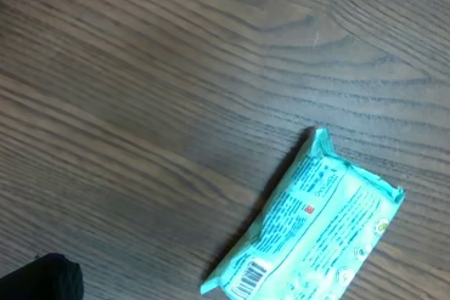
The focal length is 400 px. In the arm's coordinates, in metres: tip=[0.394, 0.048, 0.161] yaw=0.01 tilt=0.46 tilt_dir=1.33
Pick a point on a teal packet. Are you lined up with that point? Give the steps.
Teal packet: at (283, 275)
Where the gripper would land: (231, 187)
Error right in the picture ≈ 0.032 m
Error up in the picture ≈ -0.052 m
Picture right, in the arm's axes = (cos(yaw), sin(yaw)) = (cos(0.01), sin(0.01)) = (1.000, 0.010)
Picture up, in the arm's axes = (-sin(yaw), cos(yaw)) = (-0.010, 1.000)
Move = error right · picture right + error up · picture up = 0.032 · (1.000, 0.010) + (-0.052) · (-0.010, 1.000) = (0.033, -0.052) m
Goal = tip + move = (0.394, 0.048) + (0.033, -0.052) = (0.427, -0.004) m
Length of the move = √(0.033² + (-0.052)²) = 0.062 m
Lined up (within 0.02 m)? 0.062 ≥ 0.02, so no
